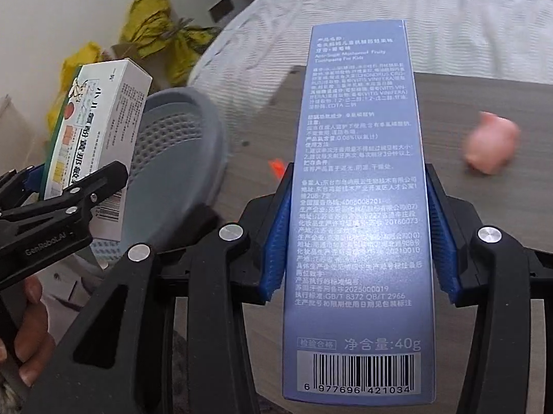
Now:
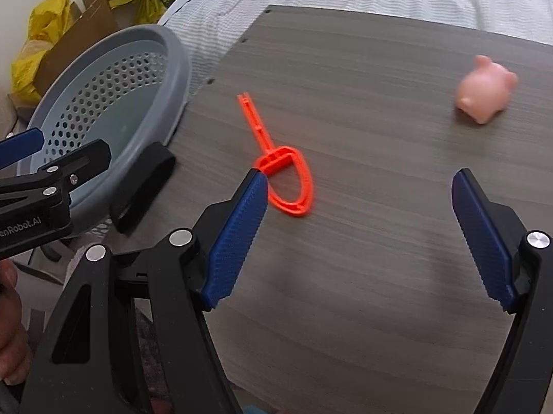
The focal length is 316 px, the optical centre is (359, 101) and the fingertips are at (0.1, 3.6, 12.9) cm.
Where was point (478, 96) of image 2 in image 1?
[482, 151]
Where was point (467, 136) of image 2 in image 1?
[475, 186]
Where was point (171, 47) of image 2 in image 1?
[204, 108]
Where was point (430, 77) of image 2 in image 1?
[440, 132]
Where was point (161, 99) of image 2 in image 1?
[201, 160]
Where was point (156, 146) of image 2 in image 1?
[201, 207]
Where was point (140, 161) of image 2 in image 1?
[188, 220]
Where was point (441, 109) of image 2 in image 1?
[451, 163]
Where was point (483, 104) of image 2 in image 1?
[487, 157]
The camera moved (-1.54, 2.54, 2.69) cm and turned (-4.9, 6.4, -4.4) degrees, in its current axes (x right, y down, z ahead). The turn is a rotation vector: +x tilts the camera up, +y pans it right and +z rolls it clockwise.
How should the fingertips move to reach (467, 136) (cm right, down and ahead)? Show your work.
In image 1: (475, 186)
Lens distortion: too large to triangulate
Depth ≈ 19.9 cm
Right of the camera ≈ 7.1 cm
Down from the camera ≈ 2.3 cm
From the fingertips = (right, down, depth) - fingertips = (7.1, 2.3, 19.9) - (0.1, 3.6, 12.9) = (7.0, -1.3, 7.0) cm
Would closing now pinch that exact spot? no
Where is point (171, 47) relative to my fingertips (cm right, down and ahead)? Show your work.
In image 1: (204, 108)
Lens distortion: too large to triangulate
Depth ≈ 26.6 cm
Right of the camera ≈ -18.3 cm
Down from the camera ≈ -5.3 cm
From the fingertips = (right, down, depth) - fingertips = (-18.3, -5.3, 26.6) - (0.1, 3.6, 12.9) = (-18.4, -8.9, 13.7) cm
Would closing now pinch that exact spot? no
